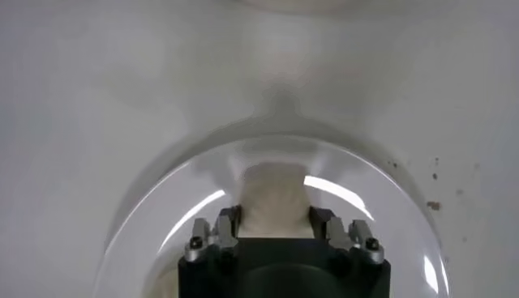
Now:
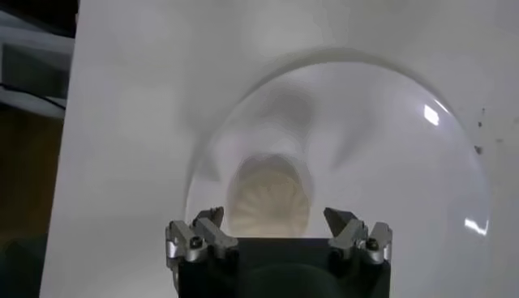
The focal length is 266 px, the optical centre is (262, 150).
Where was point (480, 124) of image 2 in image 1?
[435, 176]
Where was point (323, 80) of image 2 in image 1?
[243, 152]
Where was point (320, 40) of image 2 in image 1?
[241, 105]
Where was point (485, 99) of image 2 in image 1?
[436, 148]
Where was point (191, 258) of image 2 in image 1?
on the gripper
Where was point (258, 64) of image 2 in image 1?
[173, 139]
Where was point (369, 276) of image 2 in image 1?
on the gripper
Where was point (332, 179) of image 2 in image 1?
hidden
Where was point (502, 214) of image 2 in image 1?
[472, 276]
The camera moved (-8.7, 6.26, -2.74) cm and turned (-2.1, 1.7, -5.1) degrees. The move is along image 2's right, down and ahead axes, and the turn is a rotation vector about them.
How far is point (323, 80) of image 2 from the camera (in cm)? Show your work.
Match in image 1: (243, 152)
Lens distortion: small
With the camera's turn undone = (243, 152) rotated by (2.1, -1.7, 5.1) degrees = (235, 140)
Disparity in x = 235 - 323 = -88 px
Pixels from centre = 235 - 262 = -27 px
Depth = (focal length * move right - pixels from centre * move ahead) / disparity = (266 * (-8.7) - (-27) * (-2.74)) / (-88) = (-2314.2 - 73.98) / (-88) = -2388.18 / (-88) = 27.1 cm
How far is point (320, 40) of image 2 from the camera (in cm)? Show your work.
Match in image 1: (241, 105)
Lens distortion: small
With the camera's turn undone = (241, 105) rotated by (2.1, -1.7, 5.1) degrees = (237, 93)
Disparity in x = 237 - 320 = -83 px
Pixels from centre = 237 - 262 = -25 px
Depth = (focal length * move right - pixels from centre * move ahead) / disparity = (266 * (-8.7) - (-25) * (-2.74)) / (-83) = (-2314.2 - 68.5) / (-83) = -2382.7 / (-83) = 28.7 cm
